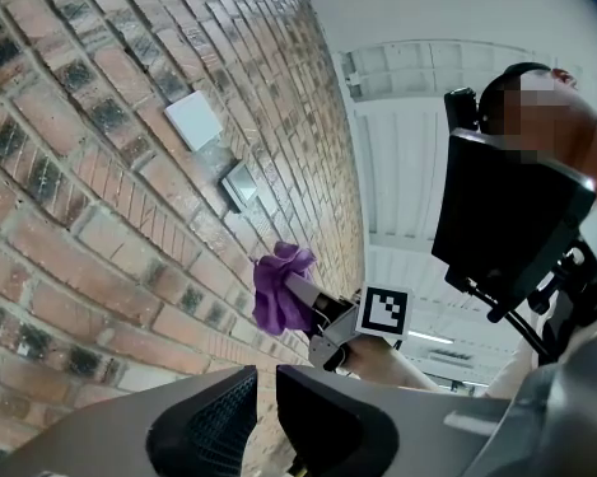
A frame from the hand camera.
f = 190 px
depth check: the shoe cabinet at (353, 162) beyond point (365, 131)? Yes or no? shoe cabinet not visible
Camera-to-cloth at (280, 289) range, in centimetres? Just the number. 30.6
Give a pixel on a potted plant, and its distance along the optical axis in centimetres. not in view
